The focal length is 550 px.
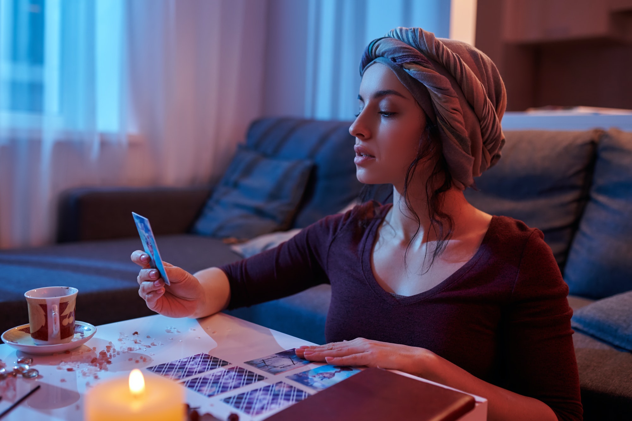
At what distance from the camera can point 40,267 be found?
68.4 inches

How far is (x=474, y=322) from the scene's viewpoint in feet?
2.98

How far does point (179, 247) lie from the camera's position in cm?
216

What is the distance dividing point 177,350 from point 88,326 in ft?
0.60

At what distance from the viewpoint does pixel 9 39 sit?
2.18m

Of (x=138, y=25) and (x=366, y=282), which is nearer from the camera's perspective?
(x=366, y=282)

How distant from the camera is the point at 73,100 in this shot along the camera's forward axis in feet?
7.82

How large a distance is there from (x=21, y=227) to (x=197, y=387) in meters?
1.95

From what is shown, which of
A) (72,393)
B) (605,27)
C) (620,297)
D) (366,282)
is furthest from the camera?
(605,27)

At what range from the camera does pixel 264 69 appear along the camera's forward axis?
3367mm

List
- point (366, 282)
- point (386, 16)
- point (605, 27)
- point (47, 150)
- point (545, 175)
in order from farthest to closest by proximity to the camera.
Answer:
point (605, 27)
point (386, 16)
point (47, 150)
point (545, 175)
point (366, 282)

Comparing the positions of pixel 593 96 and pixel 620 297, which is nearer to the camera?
pixel 620 297

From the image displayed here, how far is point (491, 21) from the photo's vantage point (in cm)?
373

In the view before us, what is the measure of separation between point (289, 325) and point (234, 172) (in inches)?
51.7

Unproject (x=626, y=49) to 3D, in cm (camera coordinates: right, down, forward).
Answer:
(222, -116, 392)

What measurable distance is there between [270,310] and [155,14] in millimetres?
1700

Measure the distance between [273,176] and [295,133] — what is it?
0.29 m

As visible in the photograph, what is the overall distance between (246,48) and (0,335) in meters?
2.39

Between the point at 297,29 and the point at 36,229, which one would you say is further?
the point at 297,29

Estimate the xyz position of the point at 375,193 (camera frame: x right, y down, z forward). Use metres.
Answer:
(0.14, -0.04, 1.31)

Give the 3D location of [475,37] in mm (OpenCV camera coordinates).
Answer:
(1016, -1104, 3496)

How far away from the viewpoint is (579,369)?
3.67 feet

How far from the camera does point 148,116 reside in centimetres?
271
